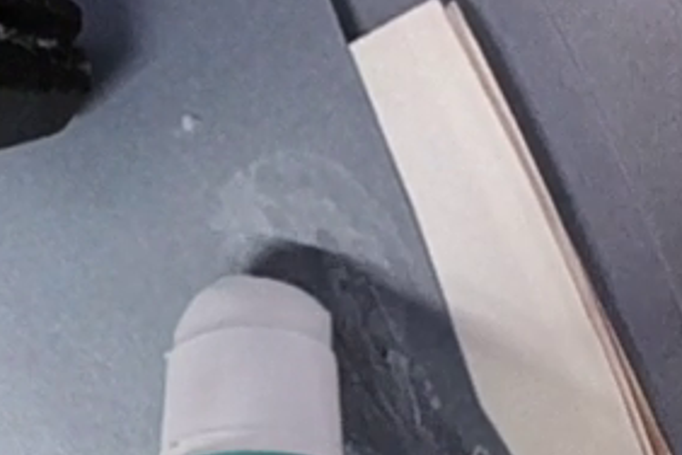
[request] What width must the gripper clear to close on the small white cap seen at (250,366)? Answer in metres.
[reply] 0.019 metres
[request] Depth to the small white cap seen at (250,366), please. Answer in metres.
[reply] 0.091 metres
